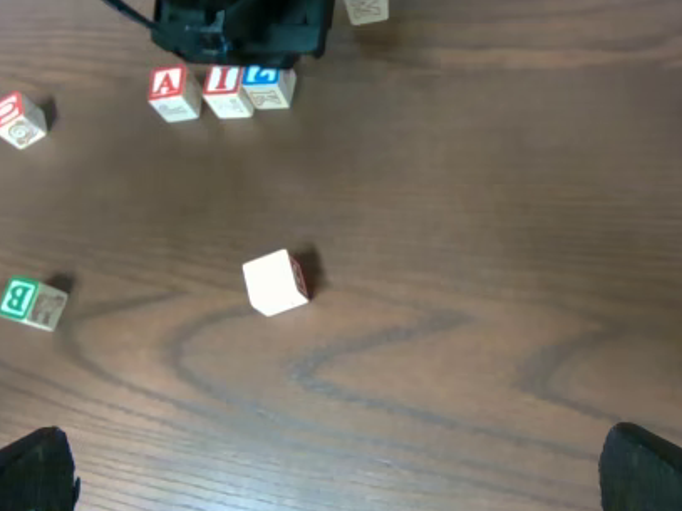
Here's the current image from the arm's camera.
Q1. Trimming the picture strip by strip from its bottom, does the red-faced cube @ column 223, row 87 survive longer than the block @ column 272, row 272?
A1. yes

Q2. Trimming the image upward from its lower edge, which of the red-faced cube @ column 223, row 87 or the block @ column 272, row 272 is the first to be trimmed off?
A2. the block

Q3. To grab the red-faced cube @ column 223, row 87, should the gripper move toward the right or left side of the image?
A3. left

